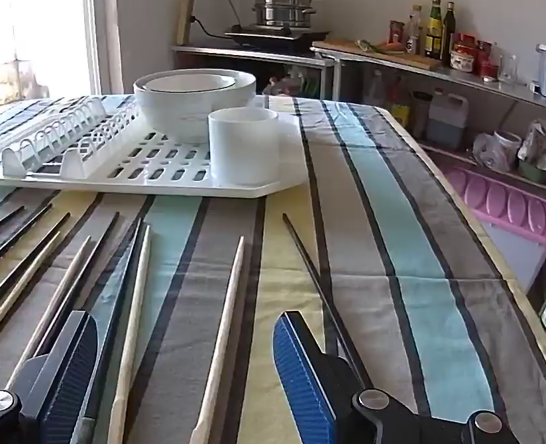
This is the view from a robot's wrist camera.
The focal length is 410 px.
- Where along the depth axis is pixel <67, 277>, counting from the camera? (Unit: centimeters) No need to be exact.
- 26 centimeters
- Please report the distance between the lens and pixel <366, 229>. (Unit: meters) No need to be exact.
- 0.36 meters
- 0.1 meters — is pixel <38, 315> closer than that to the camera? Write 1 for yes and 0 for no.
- 0
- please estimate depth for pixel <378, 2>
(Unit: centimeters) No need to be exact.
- 158 centimeters
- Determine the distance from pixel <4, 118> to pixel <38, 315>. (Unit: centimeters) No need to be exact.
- 58 centimeters
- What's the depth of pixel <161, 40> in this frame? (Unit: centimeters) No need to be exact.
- 157 centimeters
